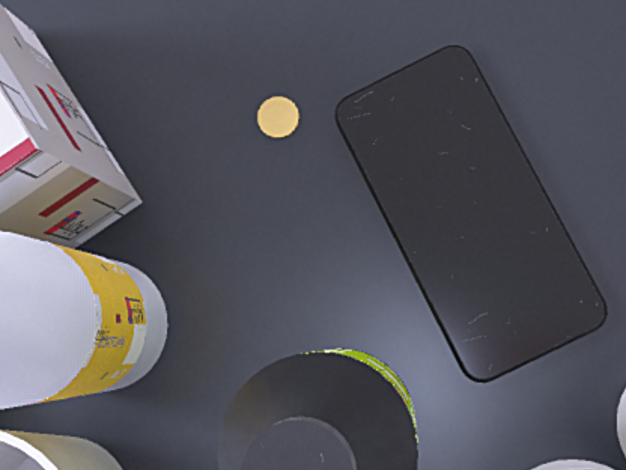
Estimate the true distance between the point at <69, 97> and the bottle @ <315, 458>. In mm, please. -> around 267 mm
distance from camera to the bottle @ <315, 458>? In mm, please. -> around 288 mm
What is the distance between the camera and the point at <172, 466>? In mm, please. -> around 492 mm
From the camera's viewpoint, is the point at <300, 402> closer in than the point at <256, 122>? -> yes
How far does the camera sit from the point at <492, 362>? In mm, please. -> around 476 mm
